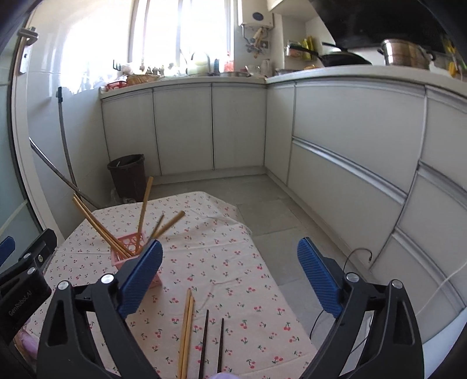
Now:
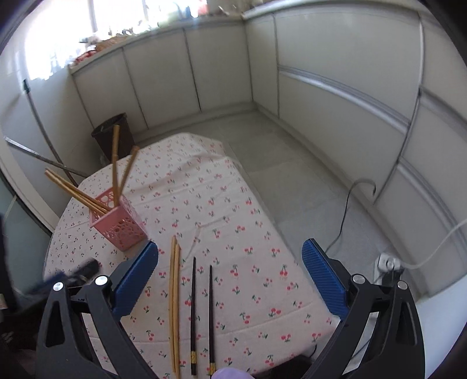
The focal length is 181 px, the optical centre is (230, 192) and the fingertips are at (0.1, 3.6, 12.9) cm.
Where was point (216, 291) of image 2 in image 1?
[226, 340]
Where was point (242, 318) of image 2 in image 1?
[248, 363]
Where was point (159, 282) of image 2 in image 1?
[171, 327]
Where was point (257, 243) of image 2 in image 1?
[265, 303]
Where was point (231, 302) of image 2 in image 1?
[239, 350]
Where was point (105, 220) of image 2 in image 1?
[128, 263]
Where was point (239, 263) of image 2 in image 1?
[248, 318]
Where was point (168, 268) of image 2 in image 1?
[182, 316]
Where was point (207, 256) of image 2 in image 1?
[220, 310]
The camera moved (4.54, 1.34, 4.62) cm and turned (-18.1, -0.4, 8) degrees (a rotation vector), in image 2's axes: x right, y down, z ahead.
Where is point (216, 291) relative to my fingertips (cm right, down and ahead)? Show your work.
Match in image 1: (226, 340)
Lens distortion: too large to triangulate
Estimated depth ≈ 24.3 cm
Right of the camera ≈ -2.1 cm
Down from the camera ≈ 14.9 cm
Offset = (right, down, depth) − fingertips = (-2.1, 14.9, 24.3) − (0.1, 3.6, 12.9) = (-2.2, 11.3, 11.4) cm
Between the fingers? no
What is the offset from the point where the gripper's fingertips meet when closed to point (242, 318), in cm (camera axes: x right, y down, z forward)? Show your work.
Match in image 1: (248, 363)
Lens distortion: too large to triangulate
Estimated depth ≈ 20.9 cm
Right of the camera ≈ 1.7 cm
Down from the camera ≈ 17.8 cm
Offset = (right, down, depth) − fingertips = (1.7, 17.8, 20.9) − (0.1, 3.6, 12.9) = (1.6, 14.2, 8.0) cm
Between the fingers? no
